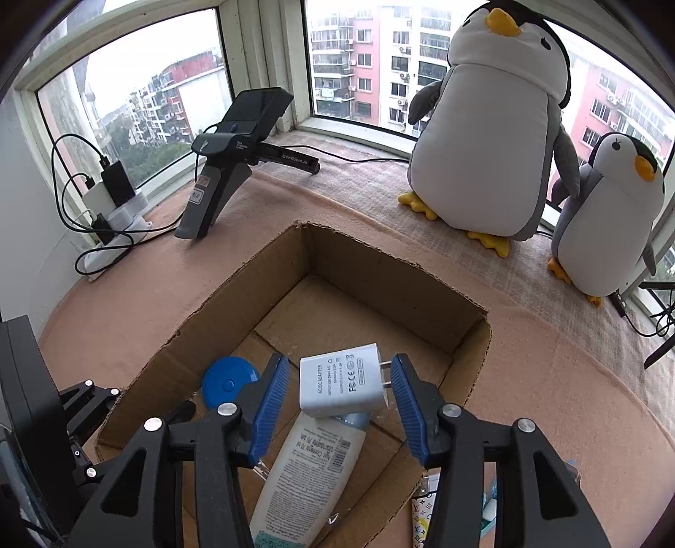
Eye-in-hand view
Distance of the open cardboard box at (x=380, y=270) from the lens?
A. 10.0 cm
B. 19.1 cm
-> B. 19.1 cm
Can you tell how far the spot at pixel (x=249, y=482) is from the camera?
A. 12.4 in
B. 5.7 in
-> B. 5.7 in
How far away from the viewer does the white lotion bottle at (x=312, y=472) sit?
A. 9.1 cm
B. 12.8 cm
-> B. 12.8 cm
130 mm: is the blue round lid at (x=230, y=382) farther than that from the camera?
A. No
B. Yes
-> B. Yes
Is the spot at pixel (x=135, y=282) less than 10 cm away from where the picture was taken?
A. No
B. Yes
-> A. No
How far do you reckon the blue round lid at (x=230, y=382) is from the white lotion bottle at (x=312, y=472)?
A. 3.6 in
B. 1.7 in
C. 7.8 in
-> A. 3.6 in
